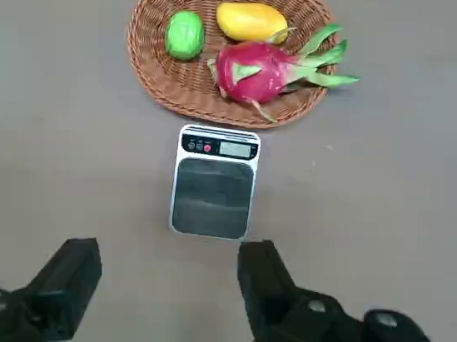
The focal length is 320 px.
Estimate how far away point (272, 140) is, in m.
0.60
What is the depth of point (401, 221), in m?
0.61
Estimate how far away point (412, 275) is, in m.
0.62
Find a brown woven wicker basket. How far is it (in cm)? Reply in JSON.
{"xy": [198, 101], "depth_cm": 56.7}
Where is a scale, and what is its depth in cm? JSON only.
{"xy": [212, 197], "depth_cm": 59.3}
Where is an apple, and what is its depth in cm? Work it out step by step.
Location: (184, 34)
Endpoints: (184, 10), (184, 60)
Size in pixels = 60 - 10 = 50 px
Actual size ≈ 7.8 cm
Depth = focal length * actual size / size in pixels = 320 * 7.8 / 50 = 49.9 cm
